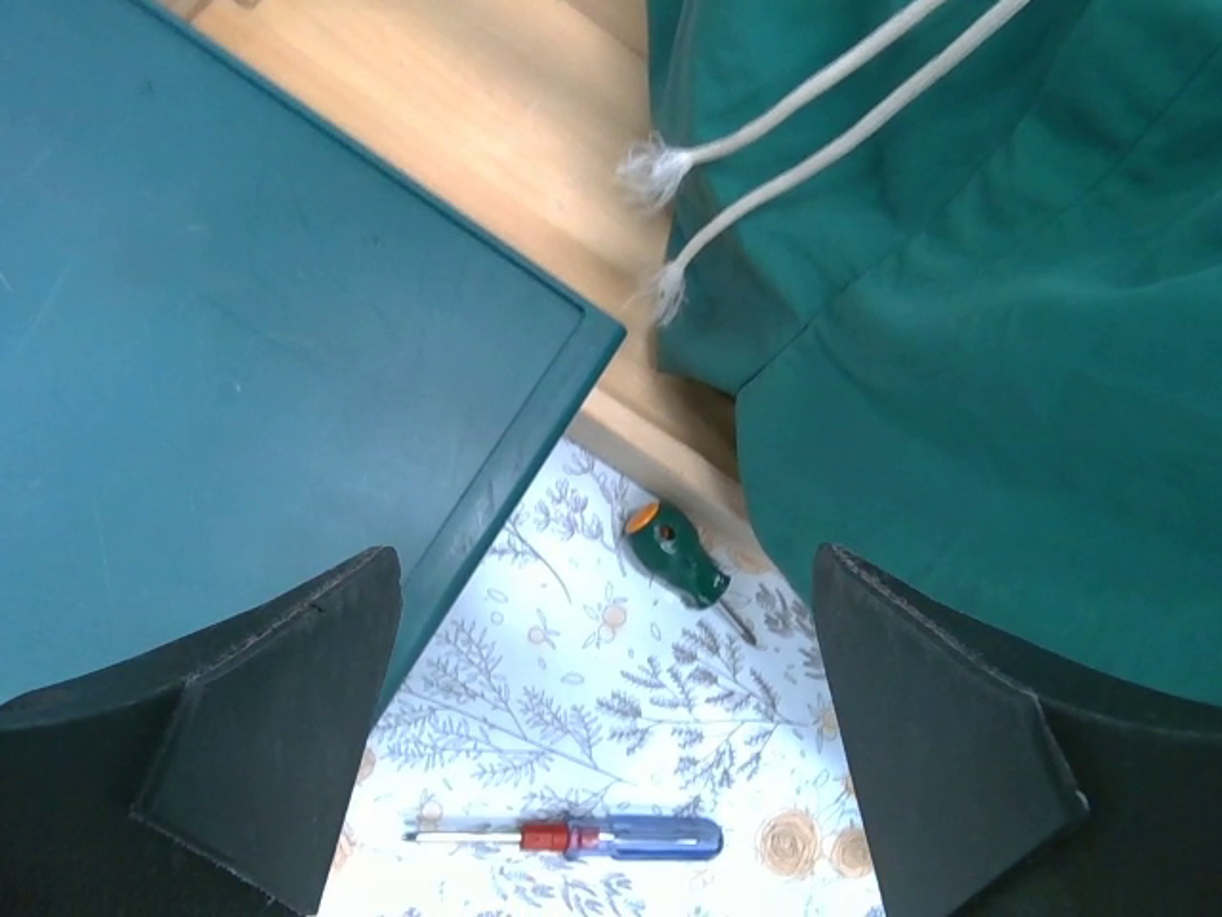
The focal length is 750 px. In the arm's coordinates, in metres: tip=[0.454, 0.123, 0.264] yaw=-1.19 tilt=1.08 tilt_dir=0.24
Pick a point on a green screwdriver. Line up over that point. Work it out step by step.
Green screwdriver: at (663, 539)
Going straight down, the gripper lands at: (491, 594)
Offset right in the picture ≈ 0.083 m
Offset up in the picture ≈ 0.026 m
Picture right, in the arm's axes = (cos(yaw), sin(yaw)) = (cos(-1.19), sin(-1.19)) = (0.372, -0.928)
Picture up, in the arm's axes = (-sin(yaw), cos(yaw)) = (0.928, 0.372)
Move = offset right × picture right + offset up × picture up = 0.083 × (0.372, -0.928) + 0.026 × (0.928, 0.372) = (0.055, -0.067) m
Target = tip + move = (0.454, 0.123) + (0.055, -0.067) = (0.509, 0.056) m
Distance to move = √(0.055² + (-0.067)²) = 0.087 m
Lined up before moving (within 0.02 m)? 0.087 ≥ 0.02, so no
